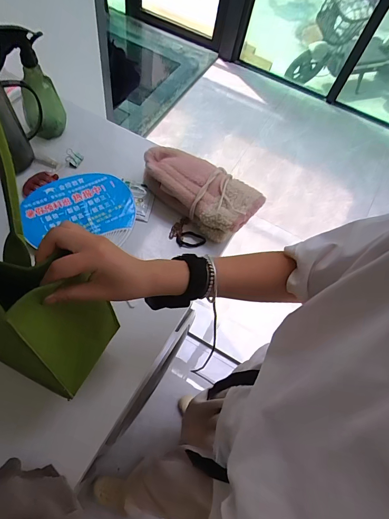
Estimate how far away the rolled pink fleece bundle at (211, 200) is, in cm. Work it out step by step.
Opposite edges: (147, 150), (245, 224)
True size ≈ 23.9 cm
Size in pixels = √((245 - 147)² + (224 - 150)²) = 123 px
Focal length ≈ 320 px
Depth = focal length × true size / size in pixels = 320 × 23.9 / 123 = 62.2 cm
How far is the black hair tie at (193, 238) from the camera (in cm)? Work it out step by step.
Opposite edges: (175, 240), (205, 238)
True size ≈ 5.9 cm
Size in pixels = √((205 - 175)² + (240 - 238)²) = 30 px
Depth = focal length × true size / size in pixels = 320 × 5.9 / 30 = 62.9 cm
